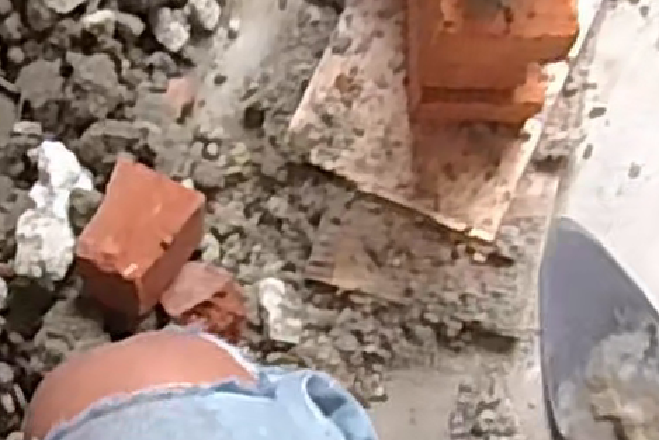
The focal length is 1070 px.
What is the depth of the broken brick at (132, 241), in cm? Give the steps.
Endpoints: (172, 179), (105, 311)
Actual size ≈ 9.2 cm
Size in pixels = √((172 - 105)² + (311 - 179)²) = 148 px
Distance from the camera = focal length · actual size / size in pixels = 1070 · 9.2 / 148 = 66.5 cm
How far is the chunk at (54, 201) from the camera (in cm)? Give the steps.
Endpoints: (62, 142), (35, 280)
Actual size ≈ 8.7 cm
Size in pixels = √((62 - 35)² + (280 - 142)²) = 141 px
Distance from the camera = focal length · actual size / size in pixels = 1070 · 8.7 / 141 = 66.0 cm
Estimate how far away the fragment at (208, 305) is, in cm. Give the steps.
Endpoints: (161, 297), (246, 322)
Actual size ≈ 5.6 cm
Size in pixels = √((246 - 161)² + (322 - 297)²) = 89 px
Distance from the camera = focal length · actual size / size in pixels = 1070 · 5.6 / 89 = 67.3 cm
